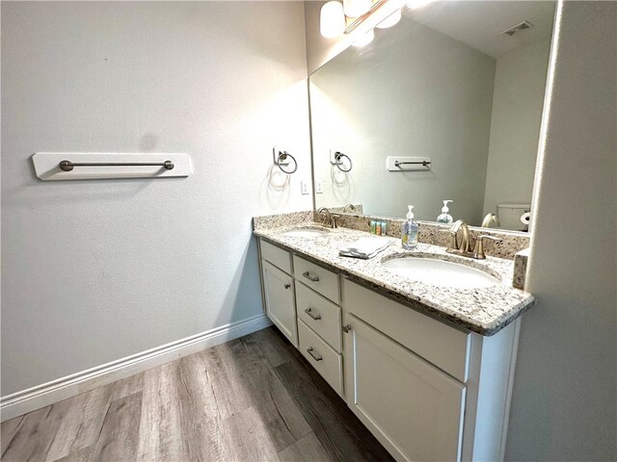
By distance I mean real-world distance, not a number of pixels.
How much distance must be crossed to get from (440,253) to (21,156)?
6.05 ft

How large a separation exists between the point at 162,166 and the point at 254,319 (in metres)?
1.16

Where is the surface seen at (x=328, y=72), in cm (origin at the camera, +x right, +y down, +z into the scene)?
(13, -104, 167)

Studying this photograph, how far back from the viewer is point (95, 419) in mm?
1219

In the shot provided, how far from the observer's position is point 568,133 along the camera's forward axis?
0.57 metres

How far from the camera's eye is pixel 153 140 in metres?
1.36

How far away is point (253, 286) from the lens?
180 centimetres

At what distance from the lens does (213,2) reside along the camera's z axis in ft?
4.67

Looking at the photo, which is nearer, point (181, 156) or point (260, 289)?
point (181, 156)

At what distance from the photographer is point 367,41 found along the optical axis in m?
1.41

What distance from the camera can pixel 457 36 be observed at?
106 cm

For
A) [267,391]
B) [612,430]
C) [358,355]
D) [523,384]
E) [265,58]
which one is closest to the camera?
[612,430]

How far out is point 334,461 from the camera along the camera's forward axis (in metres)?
0.98

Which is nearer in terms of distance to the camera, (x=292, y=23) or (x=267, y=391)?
(x=267, y=391)

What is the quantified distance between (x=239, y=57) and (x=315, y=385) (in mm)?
1930

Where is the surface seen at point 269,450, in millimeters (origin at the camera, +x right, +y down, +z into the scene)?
(-157, 885, 1022)

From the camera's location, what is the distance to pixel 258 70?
1.60 m

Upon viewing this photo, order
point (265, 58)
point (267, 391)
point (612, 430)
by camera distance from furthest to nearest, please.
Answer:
1. point (265, 58)
2. point (267, 391)
3. point (612, 430)

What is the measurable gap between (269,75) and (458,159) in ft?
4.12

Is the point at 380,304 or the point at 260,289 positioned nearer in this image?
the point at 380,304

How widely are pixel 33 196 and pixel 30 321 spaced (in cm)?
61

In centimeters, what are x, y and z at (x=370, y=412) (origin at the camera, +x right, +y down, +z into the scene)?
(23, 68, 95)

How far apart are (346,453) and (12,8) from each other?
228 cm
